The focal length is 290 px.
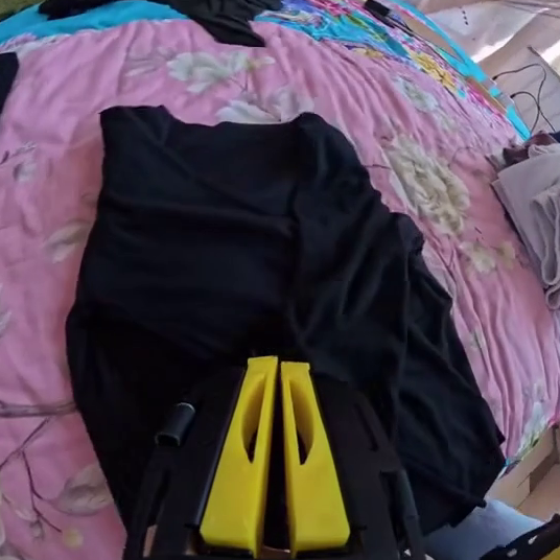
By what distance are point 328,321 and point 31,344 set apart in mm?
242

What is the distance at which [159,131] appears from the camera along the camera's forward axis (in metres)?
0.268

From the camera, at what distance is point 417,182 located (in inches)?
16.54

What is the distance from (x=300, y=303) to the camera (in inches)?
9.42

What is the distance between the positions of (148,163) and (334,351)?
0.755 feet

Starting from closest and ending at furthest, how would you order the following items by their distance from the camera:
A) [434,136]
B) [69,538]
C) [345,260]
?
[69,538] < [345,260] < [434,136]

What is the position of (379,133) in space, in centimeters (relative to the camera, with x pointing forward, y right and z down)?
(43.1, 15.1, -23.9)

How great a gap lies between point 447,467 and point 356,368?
16.5 centimetres

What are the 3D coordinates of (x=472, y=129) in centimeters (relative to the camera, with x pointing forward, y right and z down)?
(58.1, 44.2, -39.0)

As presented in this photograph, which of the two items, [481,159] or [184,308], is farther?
[481,159]

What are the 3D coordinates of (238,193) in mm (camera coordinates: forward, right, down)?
(277, -38, -82)

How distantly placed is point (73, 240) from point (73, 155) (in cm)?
10.9

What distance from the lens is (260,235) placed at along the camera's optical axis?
255 millimetres

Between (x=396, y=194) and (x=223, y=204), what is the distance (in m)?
0.253

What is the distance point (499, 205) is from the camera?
49.8 centimetres

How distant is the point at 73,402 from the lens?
0.170 m

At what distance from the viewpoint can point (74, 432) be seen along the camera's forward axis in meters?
0.163

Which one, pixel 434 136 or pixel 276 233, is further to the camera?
pixel 434 136

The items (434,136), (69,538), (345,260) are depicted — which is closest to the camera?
(69,538)

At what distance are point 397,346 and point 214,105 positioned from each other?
0.345 metres

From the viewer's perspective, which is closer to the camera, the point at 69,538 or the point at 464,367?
the point at 69,538

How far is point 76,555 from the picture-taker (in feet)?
0.399

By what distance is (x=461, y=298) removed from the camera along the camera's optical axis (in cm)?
35.0
